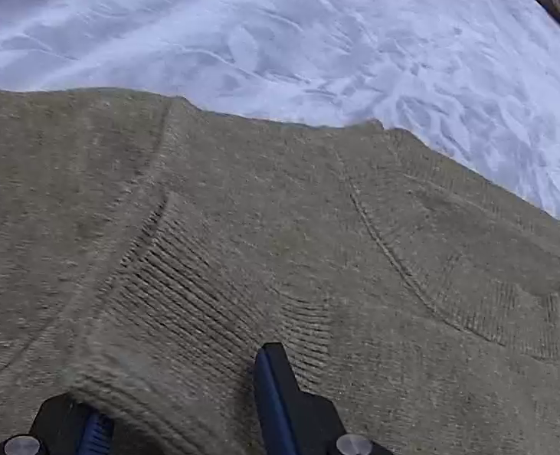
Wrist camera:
The camera sees pixel (254, 313) at a depth of 0.145 m.
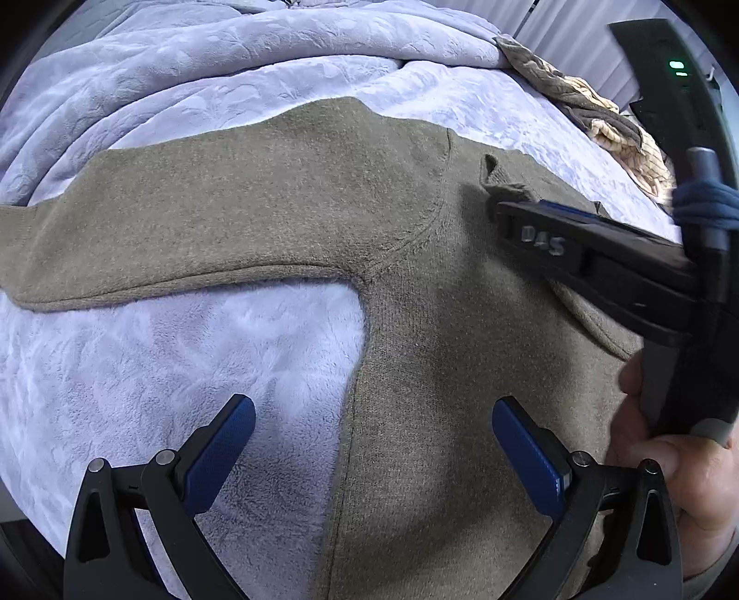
The camera sees pixel (323, 447) at a depth of 0.117 m.
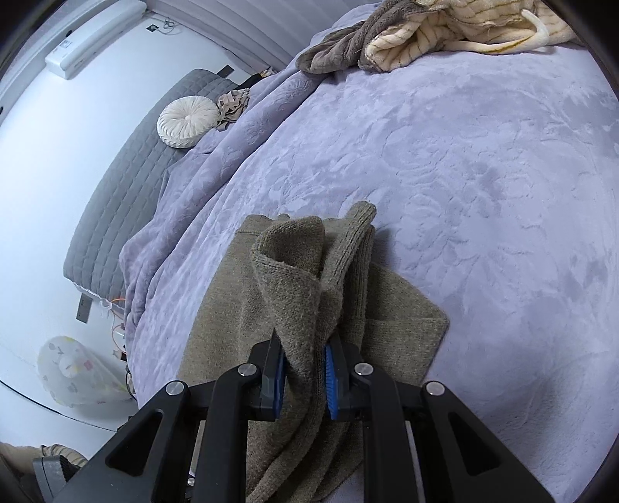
The camera sees pixel (167, 233) at a depth of 0.570 m.
